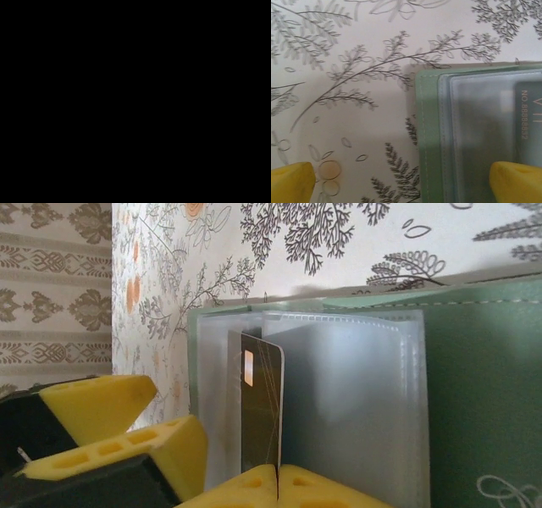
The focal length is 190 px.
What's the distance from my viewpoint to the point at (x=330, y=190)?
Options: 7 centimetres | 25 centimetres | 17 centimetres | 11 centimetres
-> 11 centimetres
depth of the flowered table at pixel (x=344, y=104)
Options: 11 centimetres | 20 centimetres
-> 11 centimetres
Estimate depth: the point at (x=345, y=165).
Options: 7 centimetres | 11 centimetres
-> 11 centimetres
